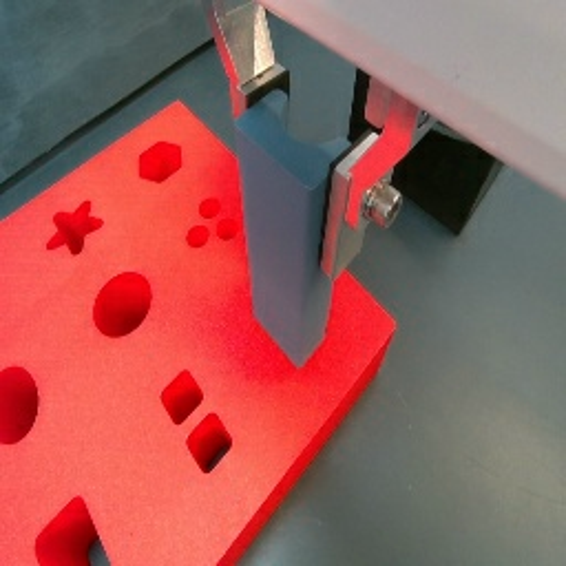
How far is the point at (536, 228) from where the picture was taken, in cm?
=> 29.1cm or so.
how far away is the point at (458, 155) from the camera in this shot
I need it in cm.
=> That's 25.5cm.
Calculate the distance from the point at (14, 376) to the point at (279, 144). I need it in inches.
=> roughly 7.5in
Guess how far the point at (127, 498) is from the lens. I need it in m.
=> Around 0.165m.
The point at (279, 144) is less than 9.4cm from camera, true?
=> No.
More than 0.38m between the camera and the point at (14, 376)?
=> No.
